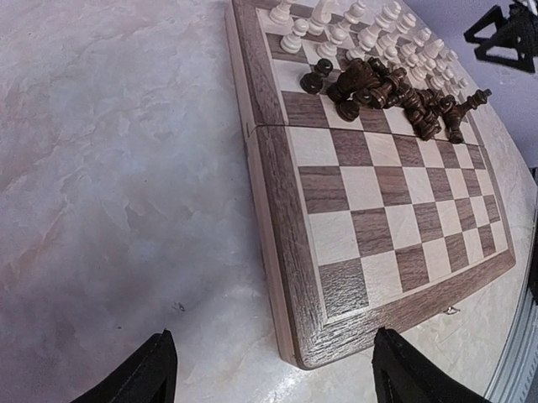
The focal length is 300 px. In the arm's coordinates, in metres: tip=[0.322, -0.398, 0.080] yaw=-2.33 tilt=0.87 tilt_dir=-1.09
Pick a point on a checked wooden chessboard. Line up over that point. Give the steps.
Checked wooden chessboard: at (383, 226)
Spot straight below the gripper: (228, 332)
Offset right in the image ≈ 0.097 m
Offset up in the image ≈ 0.063 m
Image right, in the arm's axes = (cos(yaw), sin(yaw)) = (cos(-2.33), sin(-2.33)) = (-0.688, -0.725)
Image up, in the arm's axes = (-sin(yaw), cos(yaw)) = (0.725, -0.688)
Move = offset right · image right + offset up · image up = 0.097 · (-0.688, -0.725) + 0.063 · (0.725, -0.688) = (-0.021, -0.114) m
New position = tip + move = (0.322, -0.398) + (-0.021, -0.114) = (0.301, -0.512) m
Distance to move = √((-0.021)² + (-0.114)²) = 0.116 m
Lined up before the move (within 0.02 m)? 0.116 ≥ 0.02, so no
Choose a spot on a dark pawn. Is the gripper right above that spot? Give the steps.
Dark pawn: at (313, 80)
Spot straight below the gripper: (228, 332)
Offset right in the image ≈ 0.045 m
Offset up in the image ≈ 0.159 m
Image right, in the arm's axes = (cos(yaw), sin(yaw)) = (cos(-2.33), sin(-2.33)) = (-0.688, -0.725)
Image up, in the arm's axes = (-sin(yaw), cos(yaw)) = (0.725, -0.688)
Move = offset right · image right + offset up · image up = 0.045 · (-0.688, -0.725) + 0.159 · (0.725, -0.688) = (0.084, -0.142) m
New position = tip + move = (0.322, -0.398) + (0.084, -0.142) = (0.406, -0.540) m
Distance to move = √(0.084² + (-0.142)²) = 0.165 m
Lined up (within 0.02 m)? 0.165 ≥ 0.02, so no
